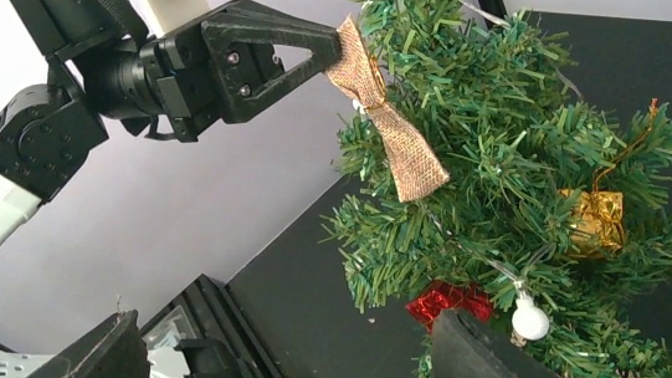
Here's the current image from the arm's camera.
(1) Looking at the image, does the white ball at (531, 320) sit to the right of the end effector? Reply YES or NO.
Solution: YES.
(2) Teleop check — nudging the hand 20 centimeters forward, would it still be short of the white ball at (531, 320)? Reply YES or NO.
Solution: NO.
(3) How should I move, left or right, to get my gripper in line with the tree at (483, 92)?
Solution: Right, I think.
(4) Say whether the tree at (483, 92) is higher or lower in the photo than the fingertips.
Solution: In the photo, the tree at (483, 92) appears higher than the fingertips.
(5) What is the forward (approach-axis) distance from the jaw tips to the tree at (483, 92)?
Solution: The tree at (483, 92) is 15.2 centimeters ahead.
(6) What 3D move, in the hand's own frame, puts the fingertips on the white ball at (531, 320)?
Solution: Go 11.3 centimeters to the right, 8.9 centimeters down and 9.9 centimeters forward.
